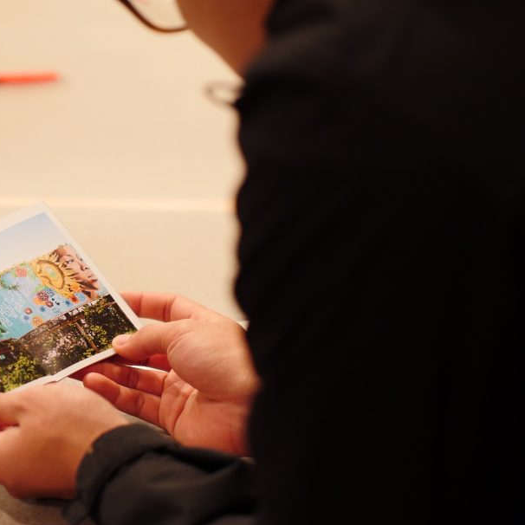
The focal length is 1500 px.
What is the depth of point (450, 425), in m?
0.801
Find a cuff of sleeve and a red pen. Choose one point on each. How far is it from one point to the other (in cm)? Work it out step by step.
Cuff of sleeve: at (110, 463), depth ≈ 96.5 cm
Red pen: at (1, 78), depth ≈ 169.3 cm
Gap in the image plane ≈ 39.5 cm
Depth gap = 169.3 - 96.5 = 72.8 cm
Total distance = √(gap in the image plane² + depth gap²) = √(39.5² + 72.8²) = 82.8 cm
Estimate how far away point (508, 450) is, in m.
0.816
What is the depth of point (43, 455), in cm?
100.0
